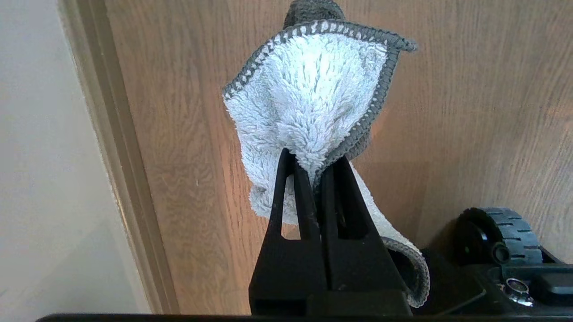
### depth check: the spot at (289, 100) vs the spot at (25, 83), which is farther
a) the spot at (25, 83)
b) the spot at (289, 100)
a

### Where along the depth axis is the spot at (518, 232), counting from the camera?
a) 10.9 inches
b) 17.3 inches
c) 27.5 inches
b

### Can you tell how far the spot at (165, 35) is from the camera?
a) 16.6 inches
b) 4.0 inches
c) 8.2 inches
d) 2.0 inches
a

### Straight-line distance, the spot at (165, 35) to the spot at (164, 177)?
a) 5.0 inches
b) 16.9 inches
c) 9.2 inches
c

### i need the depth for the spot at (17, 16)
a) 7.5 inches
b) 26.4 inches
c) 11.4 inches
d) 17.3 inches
c

